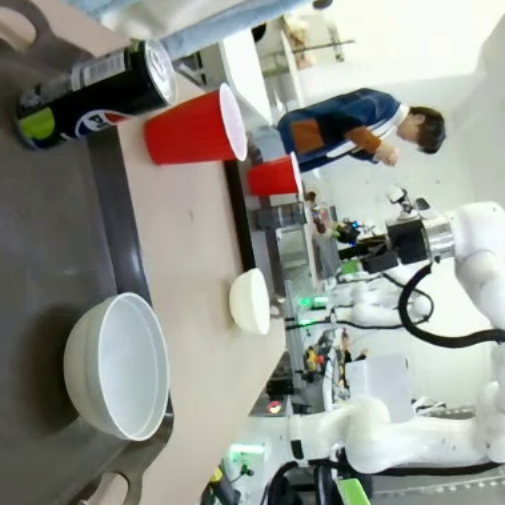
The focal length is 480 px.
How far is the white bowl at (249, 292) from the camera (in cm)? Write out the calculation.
Physical size ≈ 10.2 cm
Opposite edges: (249, 271), (249, 332)
Apparent size = 332 − 271 = 61 px
Distance = focal length × physical size ÷ apparent size = 480 × 10.2 ÷ 61 = 80.3 cm
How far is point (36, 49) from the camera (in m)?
0.339
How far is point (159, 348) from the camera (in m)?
0.413
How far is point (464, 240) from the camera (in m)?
0.782
